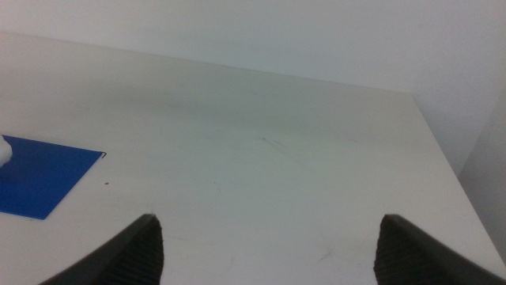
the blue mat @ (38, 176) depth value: 32.8 cm
